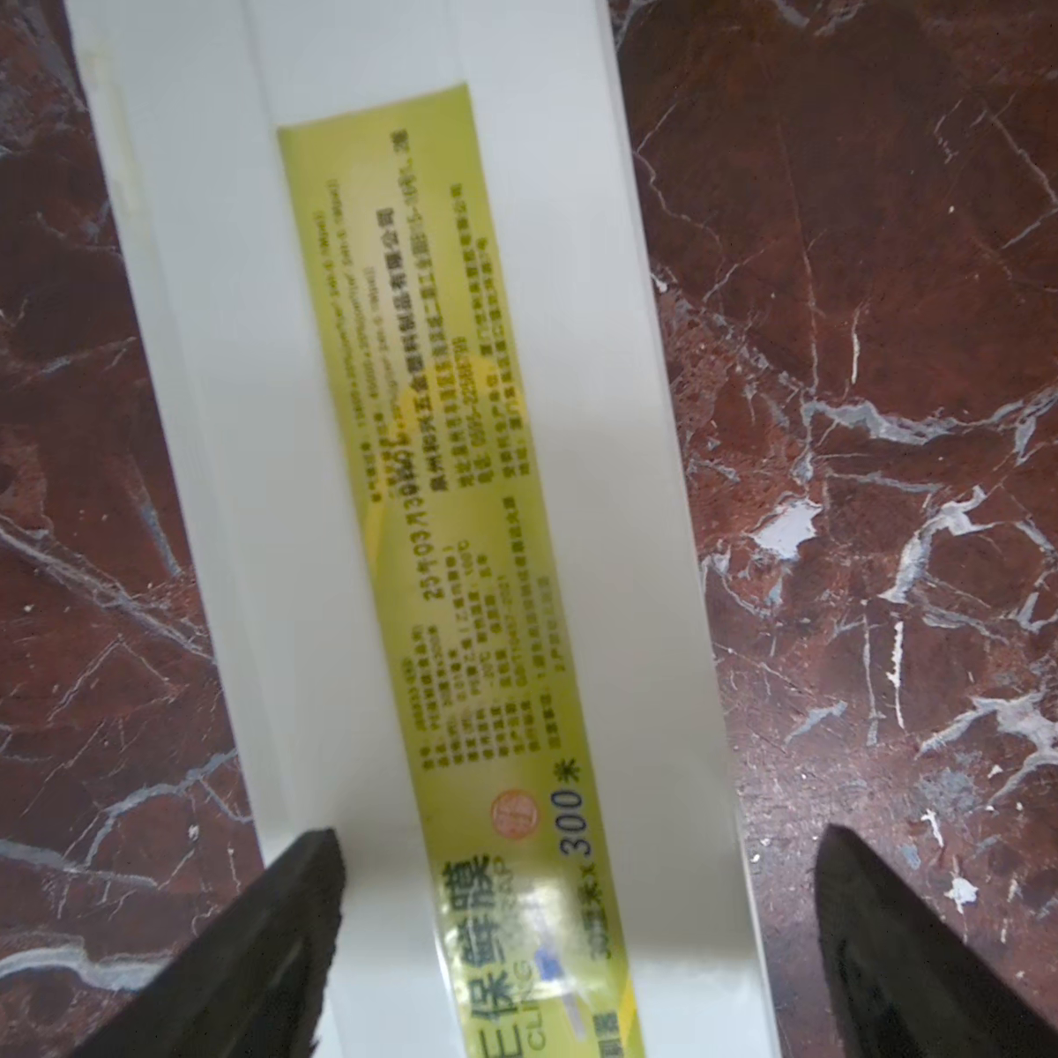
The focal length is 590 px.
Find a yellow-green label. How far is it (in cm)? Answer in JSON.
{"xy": [385, 170], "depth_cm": 9.0}
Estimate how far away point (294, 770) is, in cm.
9.7
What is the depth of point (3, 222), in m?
0.18
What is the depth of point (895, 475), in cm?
18.2
